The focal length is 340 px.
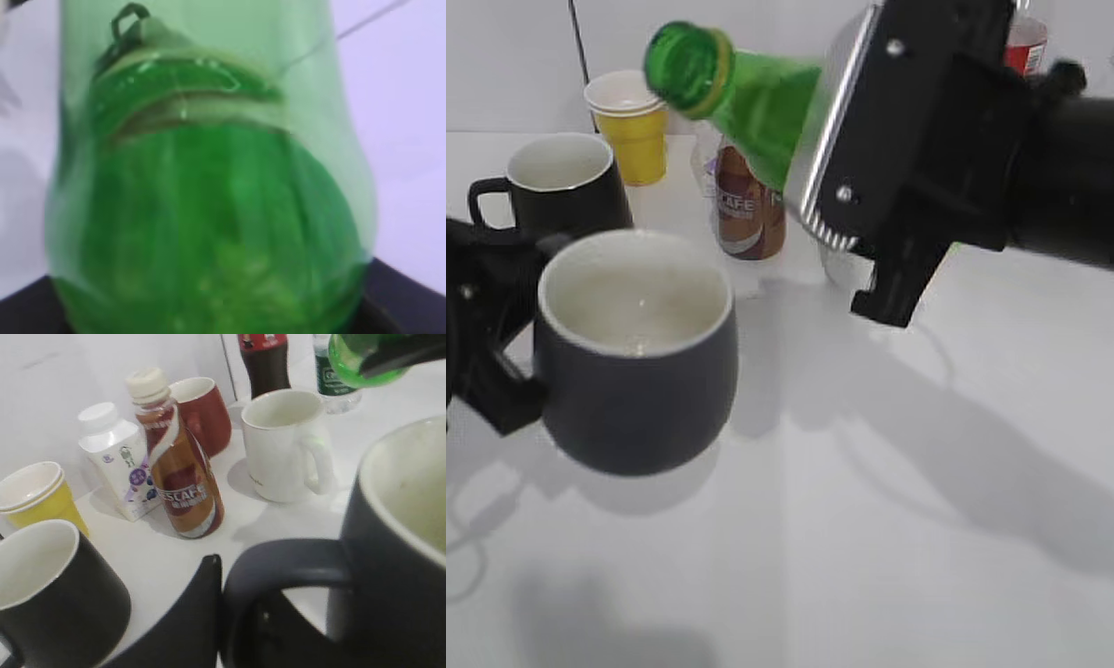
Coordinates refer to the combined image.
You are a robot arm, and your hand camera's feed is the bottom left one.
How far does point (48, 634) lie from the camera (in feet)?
0.75

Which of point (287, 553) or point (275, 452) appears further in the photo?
point (275, 452)

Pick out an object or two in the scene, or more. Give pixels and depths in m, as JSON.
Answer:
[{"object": "white carton", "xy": [115, 459], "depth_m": 0.353}, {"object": "white mug", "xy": [285, 445], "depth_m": 0.316}, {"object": "cola bottle", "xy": [264, 362], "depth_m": 0.427}, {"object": "red mug", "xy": [203, 411], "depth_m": 0.431}]

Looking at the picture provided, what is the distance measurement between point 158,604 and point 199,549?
6.6 centimetres

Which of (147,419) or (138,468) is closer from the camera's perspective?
(147,419)

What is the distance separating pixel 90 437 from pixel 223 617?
12.03 inches

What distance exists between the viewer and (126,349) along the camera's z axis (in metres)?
0.44

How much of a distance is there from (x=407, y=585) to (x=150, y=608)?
0.26 meters

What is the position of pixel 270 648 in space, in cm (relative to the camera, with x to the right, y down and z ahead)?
(0.9, 3.1, 6.6)

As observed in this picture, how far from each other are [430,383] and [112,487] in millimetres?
447

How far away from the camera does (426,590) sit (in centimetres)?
6.3

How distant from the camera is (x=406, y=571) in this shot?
0.07 metres

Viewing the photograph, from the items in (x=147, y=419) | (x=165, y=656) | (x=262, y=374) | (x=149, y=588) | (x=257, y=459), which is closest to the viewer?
(x=165, y=656)

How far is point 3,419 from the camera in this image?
0.38m

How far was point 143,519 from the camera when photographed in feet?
1.29

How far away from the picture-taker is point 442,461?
0.11 metres

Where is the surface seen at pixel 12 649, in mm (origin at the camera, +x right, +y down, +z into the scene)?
(-145, 111, 237)

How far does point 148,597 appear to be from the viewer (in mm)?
302
